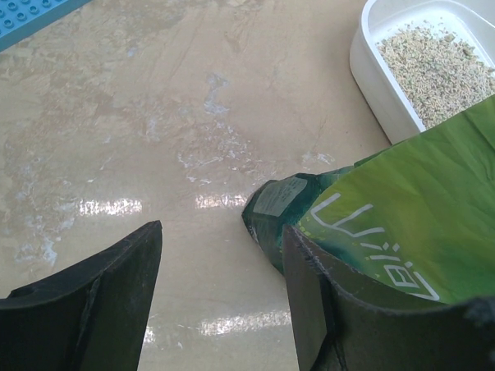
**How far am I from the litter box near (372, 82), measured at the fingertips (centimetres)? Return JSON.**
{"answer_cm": 34.1}

